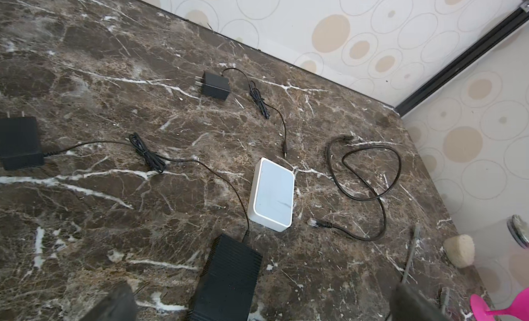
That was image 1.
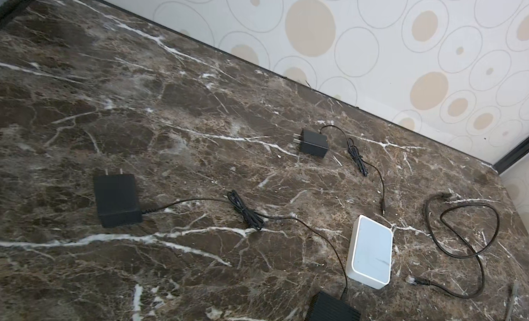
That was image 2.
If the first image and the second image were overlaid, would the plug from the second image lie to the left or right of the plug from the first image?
right
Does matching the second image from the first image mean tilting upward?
yes
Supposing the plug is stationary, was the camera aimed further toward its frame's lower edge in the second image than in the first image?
no
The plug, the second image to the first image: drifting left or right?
left
